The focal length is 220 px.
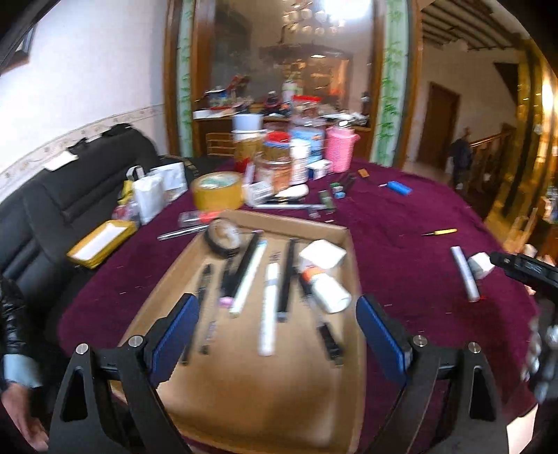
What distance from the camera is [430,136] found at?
3.549 metres

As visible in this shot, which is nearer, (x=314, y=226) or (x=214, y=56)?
(x=314, y=226)

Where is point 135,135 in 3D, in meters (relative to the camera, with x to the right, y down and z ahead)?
(-0.933, -0.650, 1.068)

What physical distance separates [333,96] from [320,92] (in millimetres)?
98

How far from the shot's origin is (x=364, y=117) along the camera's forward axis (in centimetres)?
115.2

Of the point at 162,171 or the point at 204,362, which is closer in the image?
the point at 204,362

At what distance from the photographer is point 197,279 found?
26.5 cm

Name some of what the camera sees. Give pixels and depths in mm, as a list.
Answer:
- tape roll (218, 191): 390 mm
- bench (401, 223): 418 mm
- pink basket (339, 148): 588 mm
- white bottle (330, 293): 228 mm
- white box (323, 254): 285 mm

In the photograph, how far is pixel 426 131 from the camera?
138.77 inches

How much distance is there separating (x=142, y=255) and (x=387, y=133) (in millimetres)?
1582

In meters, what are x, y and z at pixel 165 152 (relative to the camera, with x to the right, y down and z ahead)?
(-0.979, -0.713, 1.582)

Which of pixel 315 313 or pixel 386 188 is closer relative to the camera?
pixel 315 313

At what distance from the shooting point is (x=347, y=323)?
0.208m

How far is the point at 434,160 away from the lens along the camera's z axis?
12.446 feet

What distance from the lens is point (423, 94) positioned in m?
3.083

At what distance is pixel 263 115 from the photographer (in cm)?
125.6

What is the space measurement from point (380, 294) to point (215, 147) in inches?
57.63

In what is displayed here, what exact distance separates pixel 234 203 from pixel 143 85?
167.0cm
